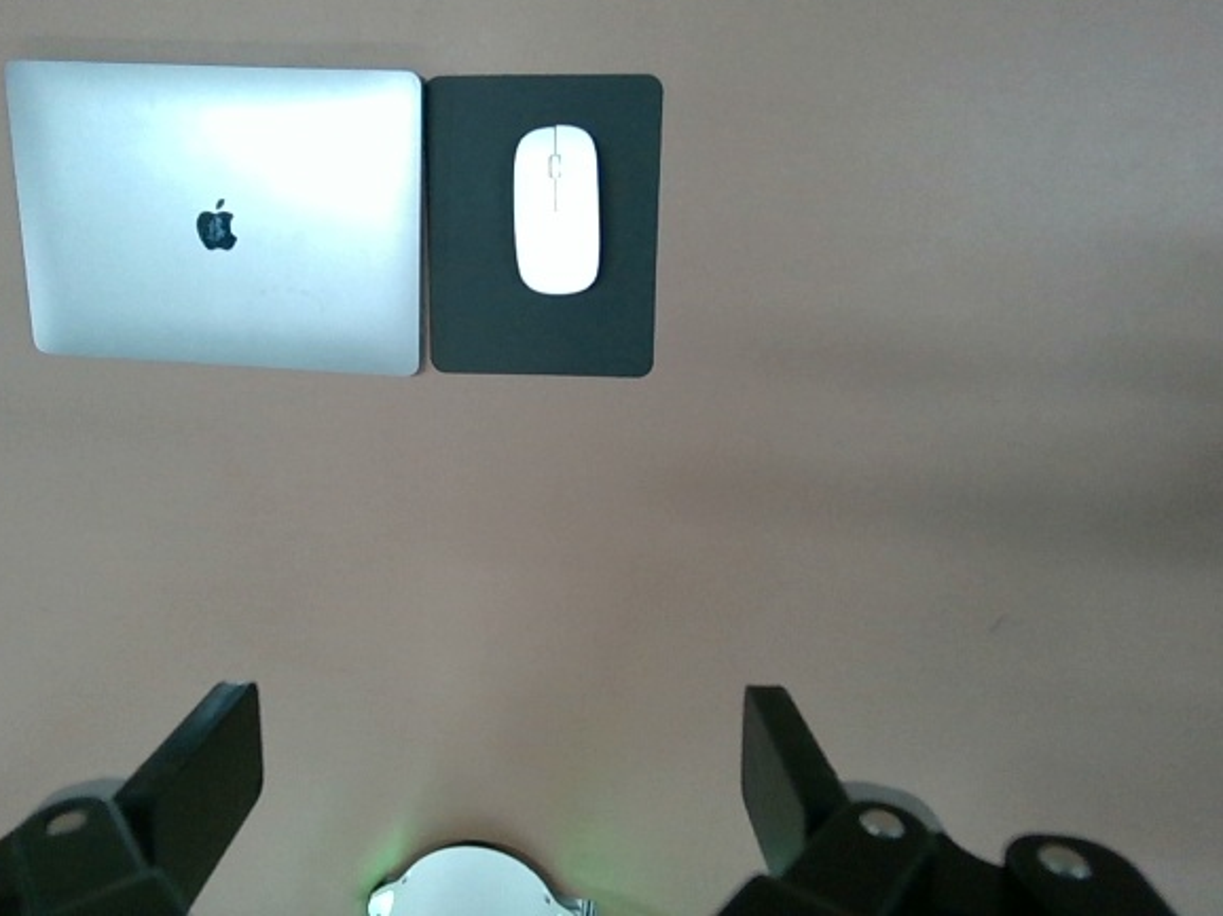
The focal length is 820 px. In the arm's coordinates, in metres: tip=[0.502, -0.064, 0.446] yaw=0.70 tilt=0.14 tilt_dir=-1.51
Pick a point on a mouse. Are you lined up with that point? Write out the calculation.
Mouse: at (557, 237)
Where the gripper would land: (590, 378)
Error right in the picture ~ -0.022 m
Error up in the picture ~ 0.101 m
Picture right, in the arm's axes = (cos(yaw), sin(yaw)) = (cos(0.70), sin(0.70)) = (0.765, 0.644)
Picture up, in the arm's axes = (-sin(yaw), cos(yaw)) = (-0.644, 0.765)
Move = error right * picture right + error up * picture up = -0.022 * (0.765, 0.644) + 0.101 * (-0.644, 0.765) = (-0.082, 0.063) m
Goal = tip + move = (0.502, -0.064) + (-0.082, 0.063) = (0.420, -0.001) m
Length of the move = sqrt((-0.082)**2 + 0.063**2) = 0.103 m
Lined up (within 0.02 m)? 0.103 >= 0.02, so no
